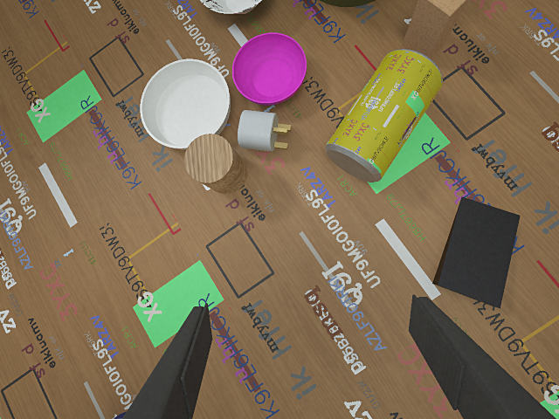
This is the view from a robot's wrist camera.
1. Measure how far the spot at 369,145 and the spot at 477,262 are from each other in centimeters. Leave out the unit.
16.3
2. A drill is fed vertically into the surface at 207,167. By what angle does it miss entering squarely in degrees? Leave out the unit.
0
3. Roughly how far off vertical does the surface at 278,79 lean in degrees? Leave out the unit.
90
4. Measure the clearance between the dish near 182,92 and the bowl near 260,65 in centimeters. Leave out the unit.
0.9
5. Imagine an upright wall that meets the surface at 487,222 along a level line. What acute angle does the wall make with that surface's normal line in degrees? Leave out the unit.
10
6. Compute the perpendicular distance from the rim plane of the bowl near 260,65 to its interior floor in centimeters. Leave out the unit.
2.3
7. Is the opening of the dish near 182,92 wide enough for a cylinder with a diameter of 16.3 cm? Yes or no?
No.
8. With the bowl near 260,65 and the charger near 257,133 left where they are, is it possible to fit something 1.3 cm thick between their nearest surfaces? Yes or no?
No.
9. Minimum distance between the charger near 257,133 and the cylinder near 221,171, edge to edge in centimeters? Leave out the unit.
0.8
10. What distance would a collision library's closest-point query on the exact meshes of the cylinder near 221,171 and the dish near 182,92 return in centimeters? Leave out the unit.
1.3
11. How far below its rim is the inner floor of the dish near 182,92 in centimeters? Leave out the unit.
2.1
